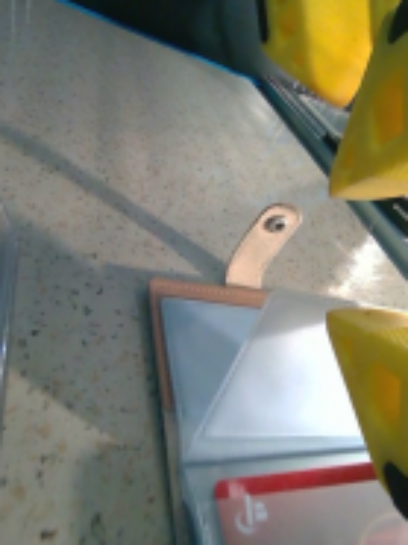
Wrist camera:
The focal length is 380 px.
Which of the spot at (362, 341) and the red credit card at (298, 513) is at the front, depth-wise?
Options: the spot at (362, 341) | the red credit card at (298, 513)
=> the spot at (362, 341)
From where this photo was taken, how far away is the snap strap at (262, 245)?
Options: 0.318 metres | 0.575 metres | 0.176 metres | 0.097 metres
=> 0.176 metres
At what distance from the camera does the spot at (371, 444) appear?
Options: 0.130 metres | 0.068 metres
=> 0.068 metres
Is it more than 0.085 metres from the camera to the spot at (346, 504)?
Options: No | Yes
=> Yes
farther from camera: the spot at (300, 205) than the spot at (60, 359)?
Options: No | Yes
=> Yes
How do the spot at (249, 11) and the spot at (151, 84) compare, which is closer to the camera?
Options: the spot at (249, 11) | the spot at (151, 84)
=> the spot at (151, 84)
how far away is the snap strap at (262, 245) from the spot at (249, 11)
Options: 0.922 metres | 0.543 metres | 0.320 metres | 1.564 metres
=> 0.543 metres
